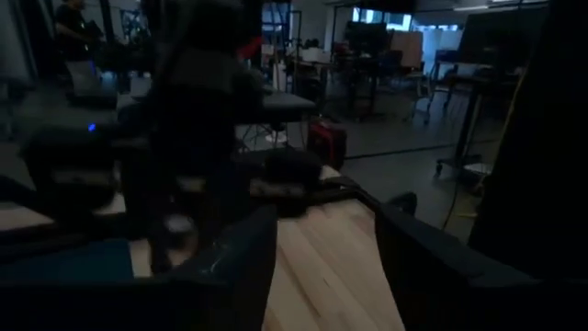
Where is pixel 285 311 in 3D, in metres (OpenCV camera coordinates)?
(-0.015, 0.191, 0.393)

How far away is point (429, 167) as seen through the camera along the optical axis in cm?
309.8

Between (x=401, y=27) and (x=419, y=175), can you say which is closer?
(x=419, y=175)

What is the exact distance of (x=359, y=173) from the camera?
287.4cm

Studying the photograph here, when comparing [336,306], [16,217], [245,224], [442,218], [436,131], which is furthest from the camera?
[436,131]

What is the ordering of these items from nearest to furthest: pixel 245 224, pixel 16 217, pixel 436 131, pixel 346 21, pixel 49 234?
1. pixel 245 224
2. pixel 49 234
3. pixel 16 217
4. pixel 436 131
5. pixel 346 21

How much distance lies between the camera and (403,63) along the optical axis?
4.66 metres

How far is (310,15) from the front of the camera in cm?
496.9

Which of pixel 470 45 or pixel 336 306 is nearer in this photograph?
pixel 336 306

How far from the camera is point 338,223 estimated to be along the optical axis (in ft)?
1.95

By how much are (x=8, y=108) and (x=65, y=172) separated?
399.3cm

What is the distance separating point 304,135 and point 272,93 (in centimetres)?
240.8

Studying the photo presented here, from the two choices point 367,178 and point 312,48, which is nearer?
point 367,178

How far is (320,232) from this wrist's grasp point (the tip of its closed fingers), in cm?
46.7

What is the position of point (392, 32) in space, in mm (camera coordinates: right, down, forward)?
(1497, -2097, 4611)

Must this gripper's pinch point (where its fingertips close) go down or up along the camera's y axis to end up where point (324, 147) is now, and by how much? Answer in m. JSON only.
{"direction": "up", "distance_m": 0.209}

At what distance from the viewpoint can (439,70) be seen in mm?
4665

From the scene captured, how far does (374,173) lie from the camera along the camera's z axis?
9.488 feet

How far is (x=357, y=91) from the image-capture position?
473.3 centimetres

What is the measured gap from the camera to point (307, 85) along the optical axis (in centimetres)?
490.3

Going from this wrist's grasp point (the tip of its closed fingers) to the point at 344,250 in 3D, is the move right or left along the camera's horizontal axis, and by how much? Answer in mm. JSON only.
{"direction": "right", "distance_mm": 72}

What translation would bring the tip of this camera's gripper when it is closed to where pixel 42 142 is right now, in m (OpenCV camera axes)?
(-0.169, -0.034, 0.074)

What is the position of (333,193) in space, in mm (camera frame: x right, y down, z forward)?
(84, 59, 676)

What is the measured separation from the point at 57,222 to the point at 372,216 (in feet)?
1.89

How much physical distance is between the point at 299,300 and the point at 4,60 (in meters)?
4.76

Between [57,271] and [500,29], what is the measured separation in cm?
294.0

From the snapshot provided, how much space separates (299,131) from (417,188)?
1.57 m
